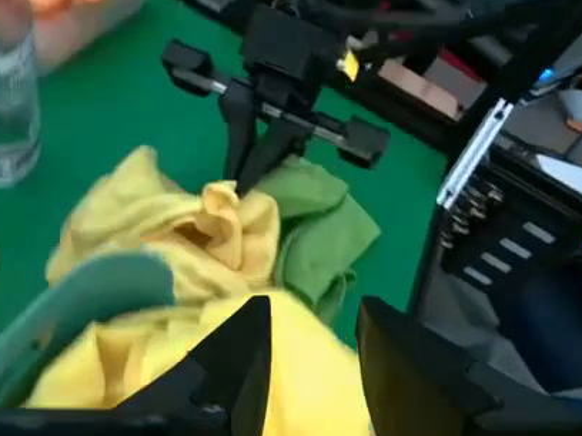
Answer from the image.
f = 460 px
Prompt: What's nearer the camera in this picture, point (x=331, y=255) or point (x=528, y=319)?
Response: Point (x=331, y=255)

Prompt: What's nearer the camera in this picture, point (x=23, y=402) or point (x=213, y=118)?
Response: Point (x=23, y=402)

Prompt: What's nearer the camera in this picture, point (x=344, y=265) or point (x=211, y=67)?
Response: Point (x=211, y=67)

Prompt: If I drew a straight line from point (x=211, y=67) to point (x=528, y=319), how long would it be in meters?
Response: 0.870 meters

